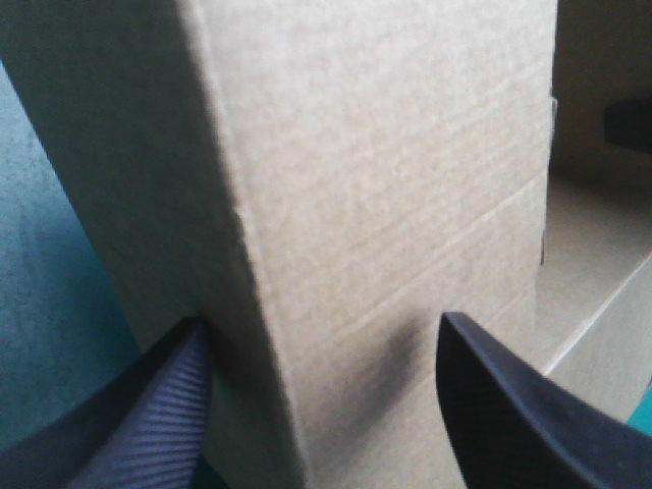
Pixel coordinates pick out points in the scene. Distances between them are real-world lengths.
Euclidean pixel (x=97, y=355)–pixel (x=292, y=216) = 25.3cm
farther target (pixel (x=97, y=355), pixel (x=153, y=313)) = pixel (x=97, y=355)
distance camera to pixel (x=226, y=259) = 9.4cm
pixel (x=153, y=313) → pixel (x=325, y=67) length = 10.2cm
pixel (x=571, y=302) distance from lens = 21.6cm
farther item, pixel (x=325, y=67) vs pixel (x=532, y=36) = pixel (x=532, y=36)
